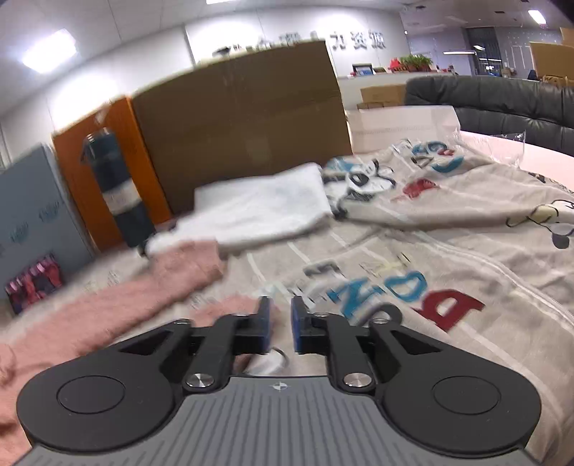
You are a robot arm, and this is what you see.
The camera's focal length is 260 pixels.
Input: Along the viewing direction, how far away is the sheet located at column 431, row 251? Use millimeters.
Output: approx. 205 millimeters
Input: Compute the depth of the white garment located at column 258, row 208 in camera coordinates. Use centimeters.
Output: approx. 35.7 centimeters
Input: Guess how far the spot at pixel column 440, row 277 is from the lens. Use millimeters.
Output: approx. 175 millimeters
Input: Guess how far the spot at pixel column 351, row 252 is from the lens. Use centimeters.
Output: approx. 24.8 centimeters
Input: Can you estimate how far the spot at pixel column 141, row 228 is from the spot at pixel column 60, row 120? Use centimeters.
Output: approx. 390.1 centimeters
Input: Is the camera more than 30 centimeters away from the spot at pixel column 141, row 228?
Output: yep
